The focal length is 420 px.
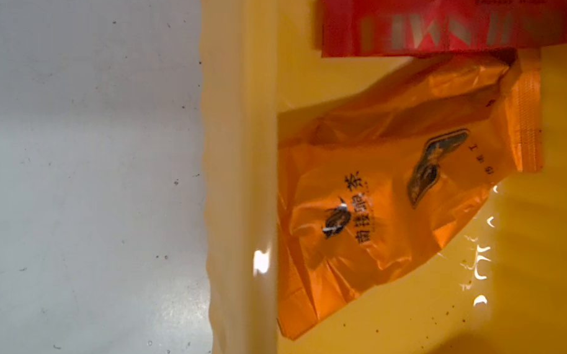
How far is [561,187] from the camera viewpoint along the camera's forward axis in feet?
0.694

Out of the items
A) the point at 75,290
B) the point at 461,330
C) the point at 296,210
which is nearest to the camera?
the point at 296,210

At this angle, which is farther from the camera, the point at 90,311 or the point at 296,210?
the point at 90,311

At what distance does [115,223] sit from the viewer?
7.82 inches

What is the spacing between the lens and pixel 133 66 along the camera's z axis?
18.6cm

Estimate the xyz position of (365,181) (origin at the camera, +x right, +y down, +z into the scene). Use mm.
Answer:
(33, 1, 181)

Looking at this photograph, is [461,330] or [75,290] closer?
[75,290]

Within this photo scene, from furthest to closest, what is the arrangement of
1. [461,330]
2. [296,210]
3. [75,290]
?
[461,330] → [75,290] → [296,210]

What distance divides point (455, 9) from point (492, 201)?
10.6cm

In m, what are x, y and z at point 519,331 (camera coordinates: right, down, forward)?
(0.120, 0.074, 0.238)

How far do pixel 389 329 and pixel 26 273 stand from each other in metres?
0.188

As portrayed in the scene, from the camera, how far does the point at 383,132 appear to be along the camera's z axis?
7.40 inches

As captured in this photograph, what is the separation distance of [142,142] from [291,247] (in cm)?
8.5

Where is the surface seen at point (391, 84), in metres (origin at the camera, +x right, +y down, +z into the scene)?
(0.047, -0.040, 0.192)

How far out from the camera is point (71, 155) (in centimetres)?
18.7

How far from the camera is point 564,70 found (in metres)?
0.200

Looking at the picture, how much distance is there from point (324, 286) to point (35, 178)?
140mm

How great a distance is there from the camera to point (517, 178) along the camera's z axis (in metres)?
0.225

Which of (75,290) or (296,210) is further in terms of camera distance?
(75,290)

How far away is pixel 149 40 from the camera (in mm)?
185

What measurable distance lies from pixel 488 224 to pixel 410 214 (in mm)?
76

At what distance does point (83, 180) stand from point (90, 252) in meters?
0.034

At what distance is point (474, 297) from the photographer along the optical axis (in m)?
0.250
